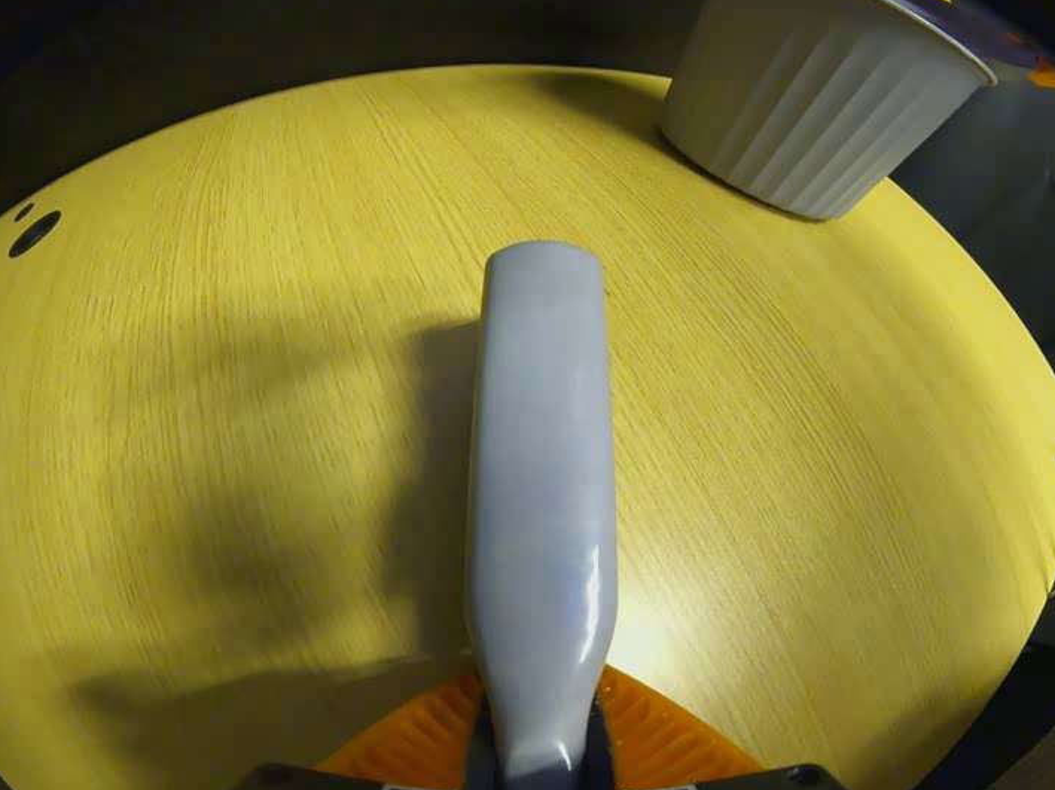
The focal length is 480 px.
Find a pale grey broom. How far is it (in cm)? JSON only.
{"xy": [543, 464], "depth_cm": 9.4}
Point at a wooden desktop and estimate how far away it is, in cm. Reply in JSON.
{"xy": [186, 405], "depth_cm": 13.2}
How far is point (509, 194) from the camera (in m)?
0.19
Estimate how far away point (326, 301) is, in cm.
15.4
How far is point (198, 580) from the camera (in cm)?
11.6
